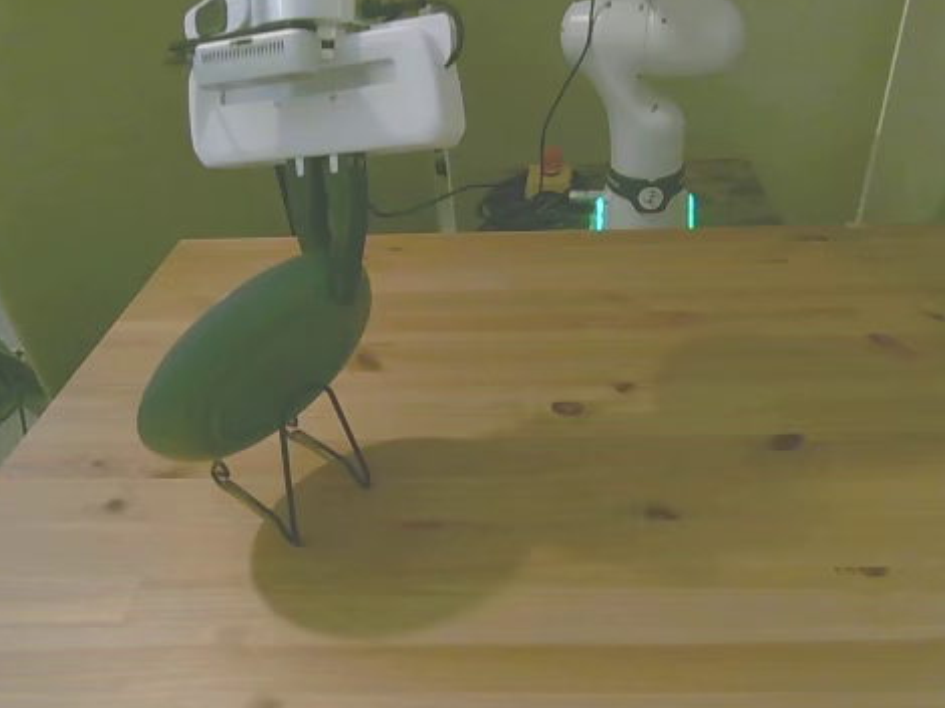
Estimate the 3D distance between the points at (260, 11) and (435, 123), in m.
0.131
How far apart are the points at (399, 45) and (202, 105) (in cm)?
16.1
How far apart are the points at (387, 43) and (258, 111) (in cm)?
10.9
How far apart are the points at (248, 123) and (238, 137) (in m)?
0.013
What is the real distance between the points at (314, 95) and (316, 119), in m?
0.015
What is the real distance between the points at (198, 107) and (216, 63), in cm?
3.5
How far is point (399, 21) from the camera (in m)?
0.479
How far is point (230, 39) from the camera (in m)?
0.519
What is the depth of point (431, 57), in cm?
47.5
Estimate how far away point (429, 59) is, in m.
0.474
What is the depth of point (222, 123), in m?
0.538
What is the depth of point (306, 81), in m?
0.511
